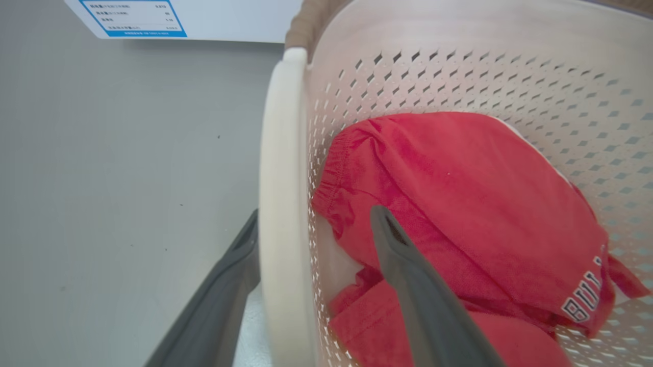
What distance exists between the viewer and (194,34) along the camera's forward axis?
0.686ft

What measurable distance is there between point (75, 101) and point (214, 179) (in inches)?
6.05

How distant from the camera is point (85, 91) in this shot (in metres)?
0.23

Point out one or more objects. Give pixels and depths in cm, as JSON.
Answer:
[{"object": "red garment", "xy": [459, 193], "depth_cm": 17.1}, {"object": "blue-framed label", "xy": [137, 18], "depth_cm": 19.1}]

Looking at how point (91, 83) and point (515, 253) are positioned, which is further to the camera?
point (91, 83)

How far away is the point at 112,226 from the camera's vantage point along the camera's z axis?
0.20 metres

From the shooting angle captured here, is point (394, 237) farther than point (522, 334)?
No

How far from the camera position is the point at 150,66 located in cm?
23.6

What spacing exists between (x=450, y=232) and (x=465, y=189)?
0.103 ft

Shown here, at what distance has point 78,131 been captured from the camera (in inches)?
8.46

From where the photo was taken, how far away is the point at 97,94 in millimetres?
225

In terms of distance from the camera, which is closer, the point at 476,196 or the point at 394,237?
the point at 394,237

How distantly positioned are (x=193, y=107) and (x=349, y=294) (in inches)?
8.29

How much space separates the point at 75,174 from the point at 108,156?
0.097ft

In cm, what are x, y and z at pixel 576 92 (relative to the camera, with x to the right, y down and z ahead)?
(18.3, -6.0, 17.2)

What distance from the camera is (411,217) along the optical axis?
0.572 feet

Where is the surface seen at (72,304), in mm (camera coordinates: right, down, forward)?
(-192, 99, 180)

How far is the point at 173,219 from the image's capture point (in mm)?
204
